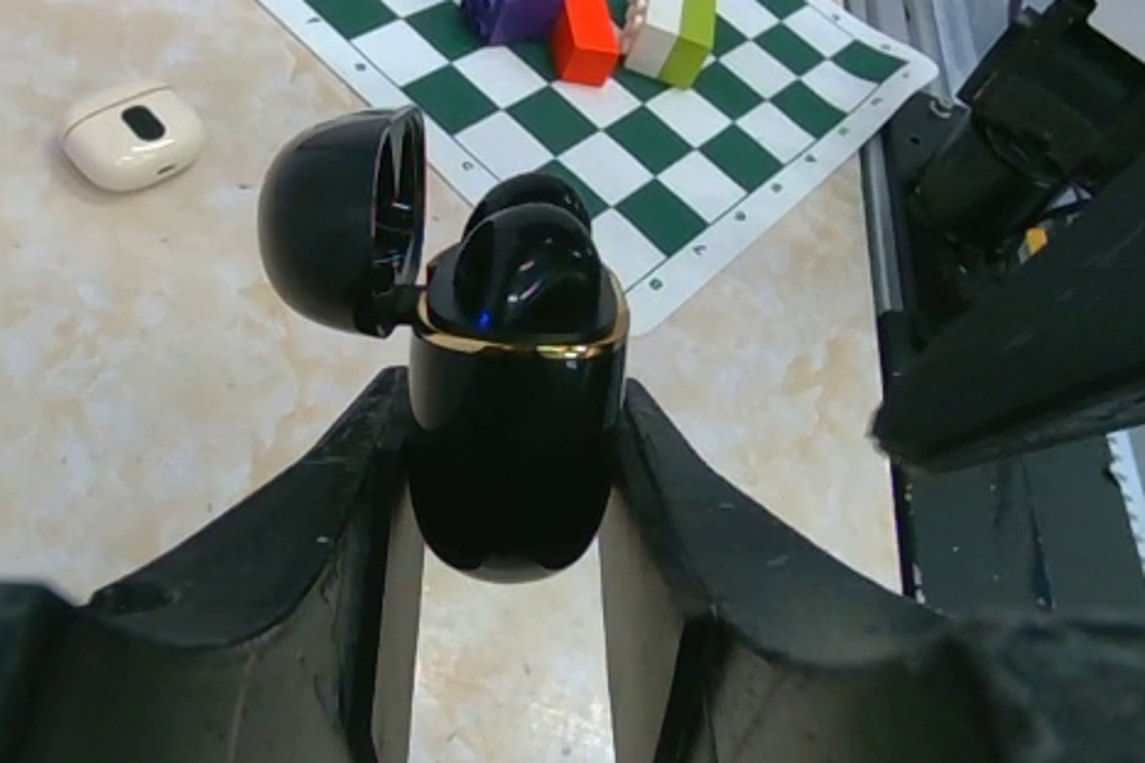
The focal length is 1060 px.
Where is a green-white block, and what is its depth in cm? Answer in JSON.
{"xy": [670, 23], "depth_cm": 56.0}
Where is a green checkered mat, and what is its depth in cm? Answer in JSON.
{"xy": [726, 158], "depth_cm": 55.7}
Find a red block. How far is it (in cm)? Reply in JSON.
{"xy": [584, 35], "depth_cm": 54.3}
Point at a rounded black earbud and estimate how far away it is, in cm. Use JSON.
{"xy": [530, 263], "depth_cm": 10.4}
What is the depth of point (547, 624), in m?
0.373
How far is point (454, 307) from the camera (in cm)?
10.2
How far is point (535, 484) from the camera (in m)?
0.105
